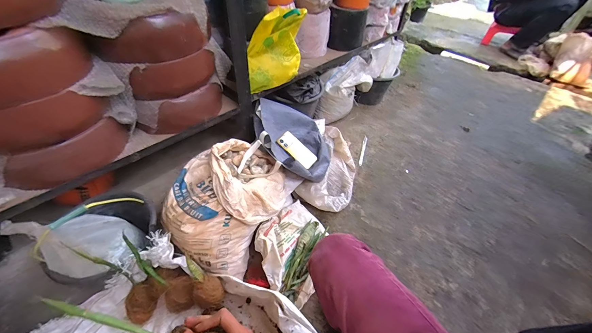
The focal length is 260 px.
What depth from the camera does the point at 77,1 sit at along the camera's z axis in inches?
23.67

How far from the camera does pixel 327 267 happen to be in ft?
1.300

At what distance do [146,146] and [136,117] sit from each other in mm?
90

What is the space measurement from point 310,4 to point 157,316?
123.6cm

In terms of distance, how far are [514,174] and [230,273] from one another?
1.268 meters

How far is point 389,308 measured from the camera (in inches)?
14.64

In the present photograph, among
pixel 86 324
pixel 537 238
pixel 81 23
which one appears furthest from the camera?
pixel 537 238

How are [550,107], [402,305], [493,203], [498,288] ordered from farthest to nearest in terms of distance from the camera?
[550,107], [493,203], [498,288], [402,305]

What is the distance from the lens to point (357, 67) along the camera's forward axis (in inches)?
50.86

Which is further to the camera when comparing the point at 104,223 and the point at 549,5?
the point at 549,5

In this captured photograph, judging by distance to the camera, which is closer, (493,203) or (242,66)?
(242,66)

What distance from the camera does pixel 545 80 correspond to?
1642mm

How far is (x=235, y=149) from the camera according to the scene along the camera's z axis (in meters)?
0.944

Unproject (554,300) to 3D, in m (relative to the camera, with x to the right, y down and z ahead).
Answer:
(0.824, 0.426, 0.818)

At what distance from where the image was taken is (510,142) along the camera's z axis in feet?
4.203

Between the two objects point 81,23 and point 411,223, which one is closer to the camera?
point 81,23

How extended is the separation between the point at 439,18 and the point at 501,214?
1.984 meters

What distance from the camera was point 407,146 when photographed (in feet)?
4.243

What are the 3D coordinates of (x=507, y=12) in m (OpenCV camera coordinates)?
(1.340, -0.975, 1.627)

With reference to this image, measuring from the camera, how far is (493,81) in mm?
1663

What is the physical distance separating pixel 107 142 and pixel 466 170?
4.608 ft

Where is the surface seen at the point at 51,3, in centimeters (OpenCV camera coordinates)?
(-52.4, -34.9, 55.0)

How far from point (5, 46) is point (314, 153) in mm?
842
